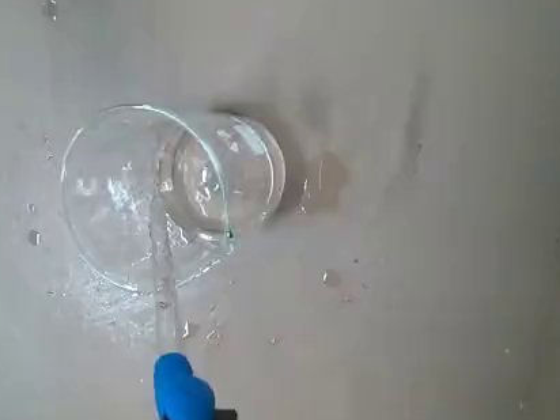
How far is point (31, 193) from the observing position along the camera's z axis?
40.7 centimetres

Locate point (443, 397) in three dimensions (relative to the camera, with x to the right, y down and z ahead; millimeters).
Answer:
(108, 124, 349)

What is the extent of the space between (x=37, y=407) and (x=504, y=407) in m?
0.38

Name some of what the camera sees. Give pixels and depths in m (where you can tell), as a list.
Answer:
- brown tabletop [408,328]: 0.348 m
- thin stem [161,279]: 0.389 m
- beaker [161,200]

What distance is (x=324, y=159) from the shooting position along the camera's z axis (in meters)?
0.34

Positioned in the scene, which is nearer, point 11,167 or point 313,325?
point 313,325

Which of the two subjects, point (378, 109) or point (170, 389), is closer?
point (170, 389)

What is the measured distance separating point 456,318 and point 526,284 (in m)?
0.05

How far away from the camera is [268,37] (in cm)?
34.1

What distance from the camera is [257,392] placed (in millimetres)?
384

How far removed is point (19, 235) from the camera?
1.368 feet

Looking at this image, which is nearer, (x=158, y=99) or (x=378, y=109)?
(x=378, y=109)

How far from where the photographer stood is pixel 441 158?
0.33 meters

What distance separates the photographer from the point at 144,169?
0.38 m

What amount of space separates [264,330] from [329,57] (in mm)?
189

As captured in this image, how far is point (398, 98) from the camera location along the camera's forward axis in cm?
32.8

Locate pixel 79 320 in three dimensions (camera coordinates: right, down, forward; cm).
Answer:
(-16.5, 9.0, 41.5)

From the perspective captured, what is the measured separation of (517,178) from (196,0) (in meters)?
0.23
